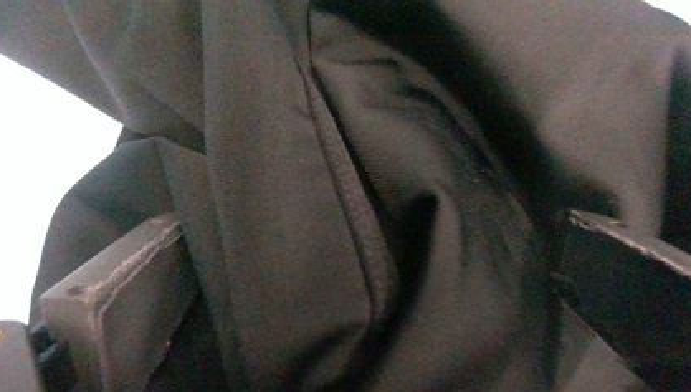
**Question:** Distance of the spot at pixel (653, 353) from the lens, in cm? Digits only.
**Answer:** 6.7

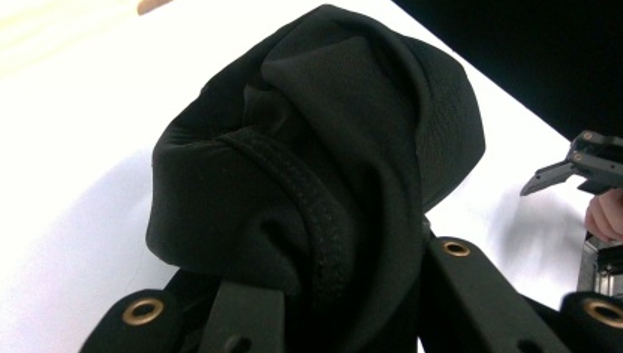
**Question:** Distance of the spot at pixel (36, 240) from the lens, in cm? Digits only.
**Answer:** 20.1

